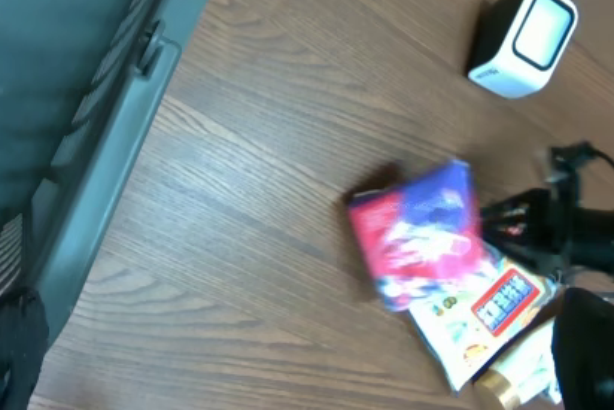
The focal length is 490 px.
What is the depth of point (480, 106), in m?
0.64
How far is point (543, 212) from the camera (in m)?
0.46
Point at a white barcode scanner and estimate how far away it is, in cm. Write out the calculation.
Location: (529, 23)
Edges: (482, 19), (559, 58)
Apparent size = sqrt((559 - 482)^2 + (58 - 19)^2) = 86 px
Real size: about 10.6 cm
Depth = focal length * real size / apparent size = 490 * 10.6 / 86 = 60.4 cm
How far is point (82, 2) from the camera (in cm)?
41.6
